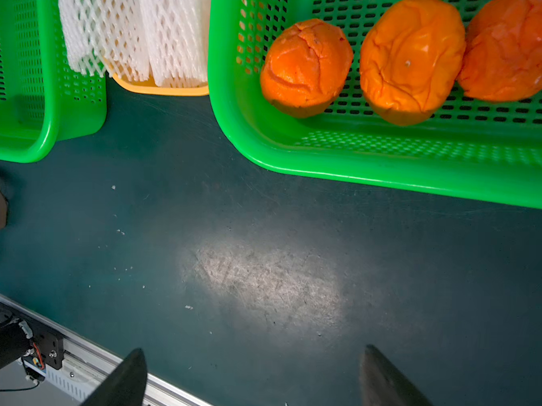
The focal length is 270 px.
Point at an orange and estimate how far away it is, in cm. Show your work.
Location: (309, 57)
Endpoints: (267, 52), (344, 83)
Apparent size = sqrt((344 - 267)^2 + (83 - 52)^2) = 83 px
True size ≈ 6.2 cm
Distance = focal length * true size / apparent size = 270 * 6.2 / 83 = 20.2 cm
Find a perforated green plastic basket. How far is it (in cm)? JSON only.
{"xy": [488, 144], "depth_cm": 20.5}
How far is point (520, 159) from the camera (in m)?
0.164
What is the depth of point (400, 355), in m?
0.271
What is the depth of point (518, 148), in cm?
19.6
